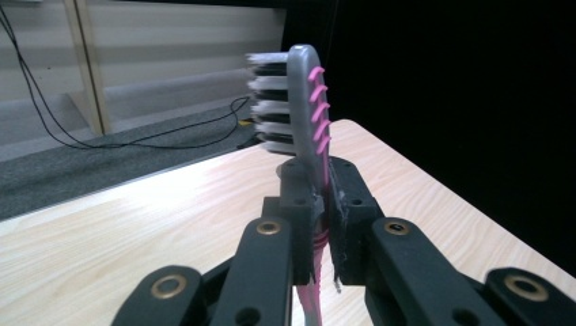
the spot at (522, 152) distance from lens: 90.1 cm
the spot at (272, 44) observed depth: 177.8 cm
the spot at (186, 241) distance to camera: 35.0 cm
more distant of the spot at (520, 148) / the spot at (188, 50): the spot at (188, 50)
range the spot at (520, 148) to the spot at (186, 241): 101.0 cm
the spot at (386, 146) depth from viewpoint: 61.8 cm
